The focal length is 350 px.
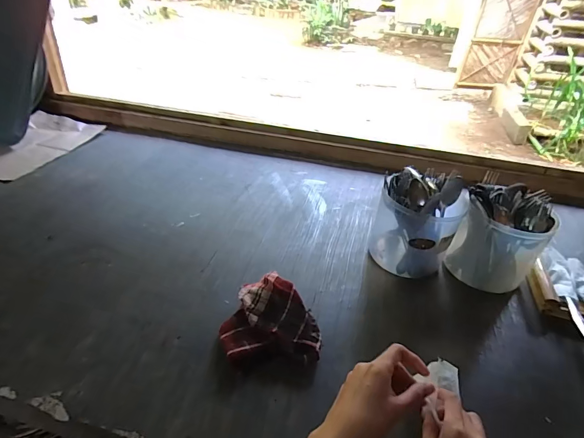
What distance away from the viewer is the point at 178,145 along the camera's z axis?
1.028 meters

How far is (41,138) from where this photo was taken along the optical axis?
985 mm

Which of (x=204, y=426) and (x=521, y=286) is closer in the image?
(x=204, y=426)

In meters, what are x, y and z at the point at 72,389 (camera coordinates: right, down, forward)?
(-0.271, 0.211, 0.423)

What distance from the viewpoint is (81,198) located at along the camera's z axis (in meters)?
0.771

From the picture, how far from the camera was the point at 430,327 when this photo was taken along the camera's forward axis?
55.3 centimetres

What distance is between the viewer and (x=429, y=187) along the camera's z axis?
1.979 ft

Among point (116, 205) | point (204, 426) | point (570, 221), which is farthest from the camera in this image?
point (570, 221)

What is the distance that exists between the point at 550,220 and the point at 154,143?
38.43 inches

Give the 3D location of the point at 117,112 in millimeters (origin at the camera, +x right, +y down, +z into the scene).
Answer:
(-555, -337, 1092)

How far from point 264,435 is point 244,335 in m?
0.120

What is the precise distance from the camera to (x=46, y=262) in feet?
2.003

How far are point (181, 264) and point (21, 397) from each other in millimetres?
277

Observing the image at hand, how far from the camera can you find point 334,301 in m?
0.578

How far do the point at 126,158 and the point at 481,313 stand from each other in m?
0.913

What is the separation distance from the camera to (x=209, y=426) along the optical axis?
0.401m

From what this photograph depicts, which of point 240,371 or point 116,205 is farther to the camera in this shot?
point 116,205

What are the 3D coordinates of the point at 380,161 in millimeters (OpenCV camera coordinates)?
(237, -156, 953)

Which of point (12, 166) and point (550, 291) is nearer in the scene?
point (550, 291)

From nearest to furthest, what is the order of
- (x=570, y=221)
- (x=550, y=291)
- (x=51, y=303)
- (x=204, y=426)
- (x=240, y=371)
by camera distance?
(x=204, y=426)
(x=240, y=371)
(x=51, y=303)
(x=550, y=291)
(x=570, y=221)

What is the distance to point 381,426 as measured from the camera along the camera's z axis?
0.325 meters

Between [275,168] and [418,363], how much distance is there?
0.672 meters

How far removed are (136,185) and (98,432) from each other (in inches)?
22.54
